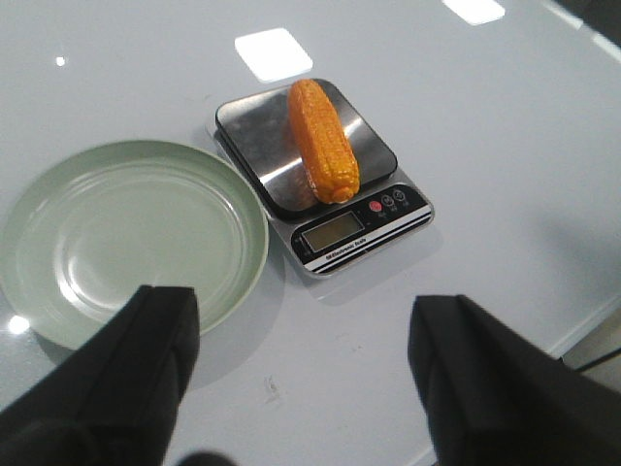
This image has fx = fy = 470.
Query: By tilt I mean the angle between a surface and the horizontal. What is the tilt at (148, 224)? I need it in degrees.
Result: Around 1°.
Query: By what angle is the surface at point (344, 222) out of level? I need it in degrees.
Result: Around 4°.
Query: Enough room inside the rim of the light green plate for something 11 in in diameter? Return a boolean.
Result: False
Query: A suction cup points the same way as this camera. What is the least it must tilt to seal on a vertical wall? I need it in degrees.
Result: Around 55°.
